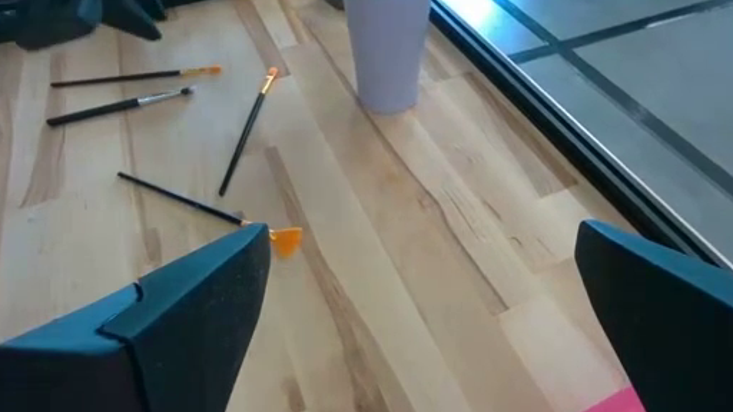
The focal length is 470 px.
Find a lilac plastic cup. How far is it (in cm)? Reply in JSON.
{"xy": [385, 12], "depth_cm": 36.6}
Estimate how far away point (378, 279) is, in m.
0.33
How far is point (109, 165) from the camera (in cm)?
40.6
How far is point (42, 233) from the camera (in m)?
0.36
